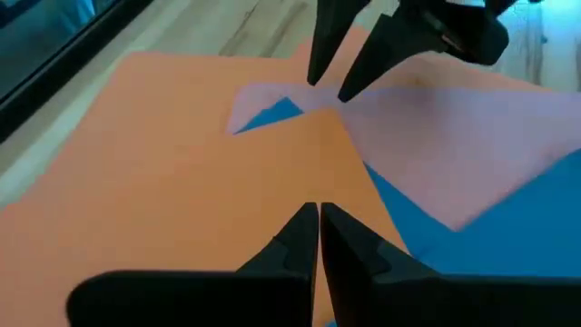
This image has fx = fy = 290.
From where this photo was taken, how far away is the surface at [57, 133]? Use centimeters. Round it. 28cm
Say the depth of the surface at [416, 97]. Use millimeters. 250mm
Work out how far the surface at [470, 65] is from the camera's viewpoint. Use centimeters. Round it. 26cm
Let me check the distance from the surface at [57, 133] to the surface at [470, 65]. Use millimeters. 391mm
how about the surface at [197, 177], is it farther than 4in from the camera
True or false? true
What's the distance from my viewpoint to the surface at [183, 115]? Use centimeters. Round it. 27cm
